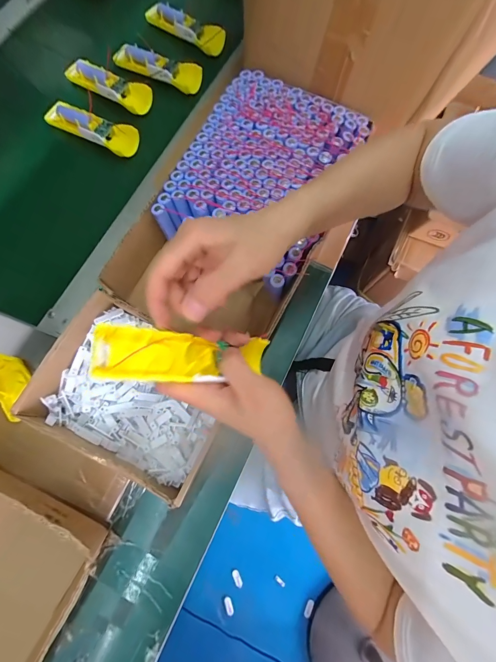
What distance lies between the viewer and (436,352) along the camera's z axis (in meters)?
0.216

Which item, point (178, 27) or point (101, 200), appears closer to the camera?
point (178, 27)

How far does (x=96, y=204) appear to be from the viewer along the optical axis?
2.555ft

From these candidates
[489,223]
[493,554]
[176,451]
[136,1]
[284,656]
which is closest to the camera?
[493,554]

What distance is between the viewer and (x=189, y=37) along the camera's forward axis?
532 millimetres

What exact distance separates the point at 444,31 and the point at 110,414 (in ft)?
2.200

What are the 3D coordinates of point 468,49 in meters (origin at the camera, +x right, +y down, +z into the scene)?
(0.258, -0.329, 0.346)

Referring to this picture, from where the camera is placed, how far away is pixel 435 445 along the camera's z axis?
210 millimetres

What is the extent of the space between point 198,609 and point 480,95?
1.617 m

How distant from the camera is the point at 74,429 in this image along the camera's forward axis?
360mm

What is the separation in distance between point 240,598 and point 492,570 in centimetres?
110.2

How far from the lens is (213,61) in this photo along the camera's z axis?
550 millimetres

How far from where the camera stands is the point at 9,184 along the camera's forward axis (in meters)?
0.674

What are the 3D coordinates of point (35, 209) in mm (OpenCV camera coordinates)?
(-518, -296, 722)

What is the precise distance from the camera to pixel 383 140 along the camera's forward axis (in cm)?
29.9

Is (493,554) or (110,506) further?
(110,506)

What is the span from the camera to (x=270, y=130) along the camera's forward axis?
42.6cm

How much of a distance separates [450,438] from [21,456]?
1.527 feet

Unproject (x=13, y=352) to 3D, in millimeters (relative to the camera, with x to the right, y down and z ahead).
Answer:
(-270, 24, 341)

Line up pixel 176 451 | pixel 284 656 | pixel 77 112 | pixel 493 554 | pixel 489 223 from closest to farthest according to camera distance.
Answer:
pixel 493 554
pixel 489 223
pixel 176 451
pixel 77 112
pixel 284 656

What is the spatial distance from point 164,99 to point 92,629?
772 mm

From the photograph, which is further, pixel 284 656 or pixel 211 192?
pixel 284 656

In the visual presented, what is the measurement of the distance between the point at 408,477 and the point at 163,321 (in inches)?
8.73
